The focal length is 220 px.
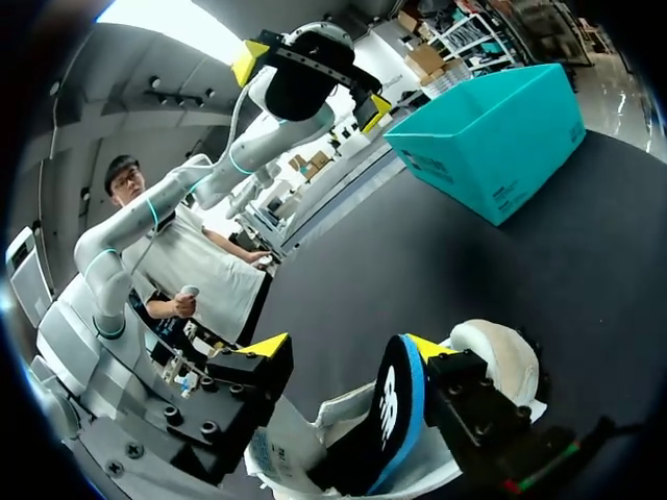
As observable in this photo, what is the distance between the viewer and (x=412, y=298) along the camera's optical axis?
0.942 feet

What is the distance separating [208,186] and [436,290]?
597mm

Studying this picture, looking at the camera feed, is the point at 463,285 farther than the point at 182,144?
No

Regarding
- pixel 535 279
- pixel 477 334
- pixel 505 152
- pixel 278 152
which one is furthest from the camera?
pixel 278 152

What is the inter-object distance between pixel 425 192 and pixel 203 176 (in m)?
0.572

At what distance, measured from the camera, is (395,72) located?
306.2 centimetres

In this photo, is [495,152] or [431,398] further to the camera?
[495,152]

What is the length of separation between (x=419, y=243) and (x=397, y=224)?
10.6cm

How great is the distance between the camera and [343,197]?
1.120m

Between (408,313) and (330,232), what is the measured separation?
19.55 inches

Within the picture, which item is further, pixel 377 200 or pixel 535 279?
pixel 377 200

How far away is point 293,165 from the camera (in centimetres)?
403.0

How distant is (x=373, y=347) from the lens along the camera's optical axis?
0.903 ft

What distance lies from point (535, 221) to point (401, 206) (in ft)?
1.044

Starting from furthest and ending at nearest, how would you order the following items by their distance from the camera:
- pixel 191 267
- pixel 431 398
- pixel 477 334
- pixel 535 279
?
pixel 191 267, pixel 535 279, pixel 477 334, pixel 431 398

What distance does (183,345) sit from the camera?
2461 mm

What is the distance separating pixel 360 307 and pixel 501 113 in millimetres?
350

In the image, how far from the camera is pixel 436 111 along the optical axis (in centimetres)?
45.3

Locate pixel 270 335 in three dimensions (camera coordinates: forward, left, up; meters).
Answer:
(0.533, 0.207, -0.212)

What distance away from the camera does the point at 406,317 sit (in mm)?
271

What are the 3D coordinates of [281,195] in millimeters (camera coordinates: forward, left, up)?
(4361, 1399, 1296)

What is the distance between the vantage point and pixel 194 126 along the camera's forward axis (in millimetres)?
3040

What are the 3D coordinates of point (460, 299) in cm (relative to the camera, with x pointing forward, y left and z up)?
(22.8, -13.0, -5.0)
